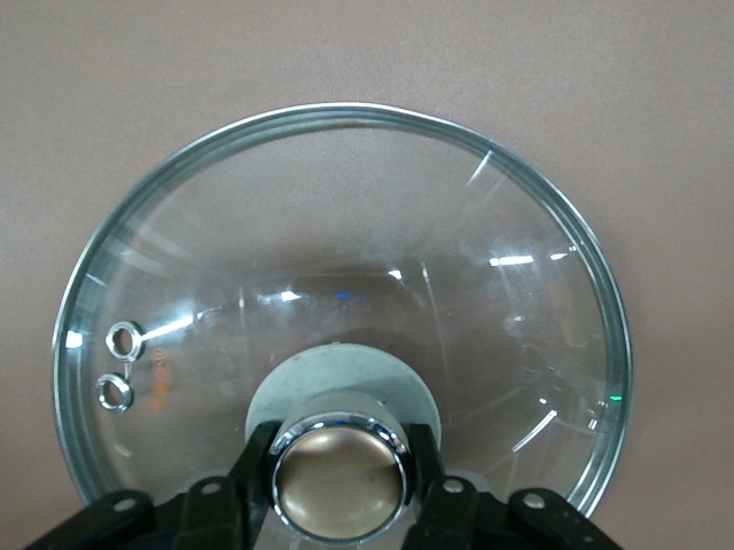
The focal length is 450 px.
Query: what is distance of the lid at x=344, y=229 to the camera
Use millimeters.
Result: approximately 176 millimetres
Query: What depth does the camera see the surface at x=236, y=157 at? Use millimeters.
Result: approximately 174 millimetres
Query: Distance of the surface at x=462, y=154 from camera < 300 millimetres? Return a boolean.
Result: true
Query: Depth estimate for the surface at x=713, y=455, please. Use millimeters.
Result: approximately 198 millimetres
Query: Depth to the surface at x=664, y=86, please. Use millimeters.
Result: approximately 175 millimetres
Query: camera to the surface at x=205, y=253 distance pls
Use millimeters.
Result: approximately 180 millimetres
Query: depth of the surface at x=104, y=160
Use millimeters.
Result: approximately 177 millimetres
